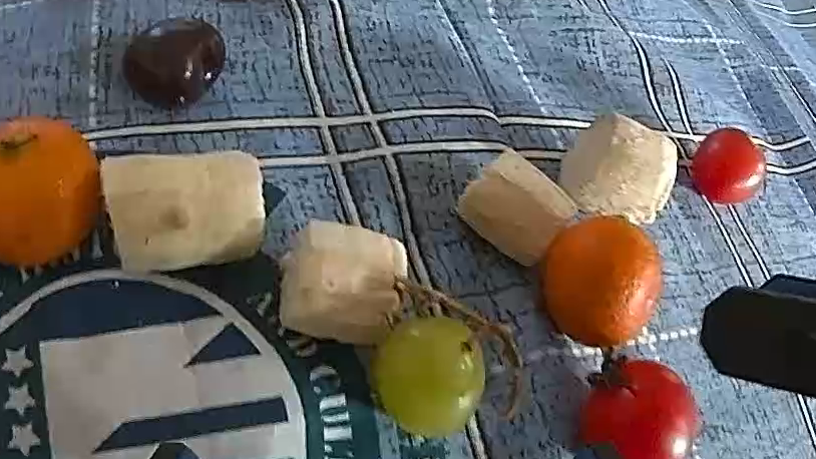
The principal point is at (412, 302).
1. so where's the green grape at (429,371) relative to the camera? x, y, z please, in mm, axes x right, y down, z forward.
(9, 18, 132)
